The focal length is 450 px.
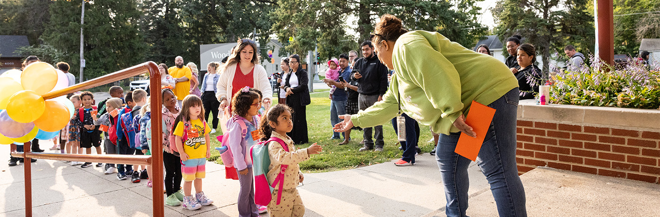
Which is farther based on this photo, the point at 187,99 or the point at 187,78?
the point at 187,78

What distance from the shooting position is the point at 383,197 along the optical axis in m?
4.61

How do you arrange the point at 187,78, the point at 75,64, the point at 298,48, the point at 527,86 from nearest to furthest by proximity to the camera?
1. the point at 527,86
2. the point at 187,78
3. the point at 298,48
4. the point at 75,64

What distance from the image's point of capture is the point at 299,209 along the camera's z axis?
3.57 meters

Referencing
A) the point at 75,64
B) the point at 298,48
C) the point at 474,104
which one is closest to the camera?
the point at 474,104

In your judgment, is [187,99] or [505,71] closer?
[505,71]

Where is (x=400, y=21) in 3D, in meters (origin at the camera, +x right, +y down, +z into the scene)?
(0.49, -0.60, 3.11)

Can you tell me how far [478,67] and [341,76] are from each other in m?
6.06

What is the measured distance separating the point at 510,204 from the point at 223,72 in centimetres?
348

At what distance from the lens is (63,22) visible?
4069cm

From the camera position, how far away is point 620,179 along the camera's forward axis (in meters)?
4.37

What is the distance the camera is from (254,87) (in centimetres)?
513

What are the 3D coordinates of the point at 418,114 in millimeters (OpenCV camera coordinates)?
(558, 40, 2826)

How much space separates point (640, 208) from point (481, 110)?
2060mm

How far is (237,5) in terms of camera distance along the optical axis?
43.6m

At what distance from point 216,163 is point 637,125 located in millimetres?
5238

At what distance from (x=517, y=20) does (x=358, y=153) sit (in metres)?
32.0

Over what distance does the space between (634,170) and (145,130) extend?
16.3 ft

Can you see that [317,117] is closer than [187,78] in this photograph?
No

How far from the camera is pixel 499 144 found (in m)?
2.64

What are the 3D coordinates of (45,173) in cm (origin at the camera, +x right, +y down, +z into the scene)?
(-400, 92, 634)

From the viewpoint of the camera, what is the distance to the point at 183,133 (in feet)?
14.2

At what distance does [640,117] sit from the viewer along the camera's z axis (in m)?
4.19
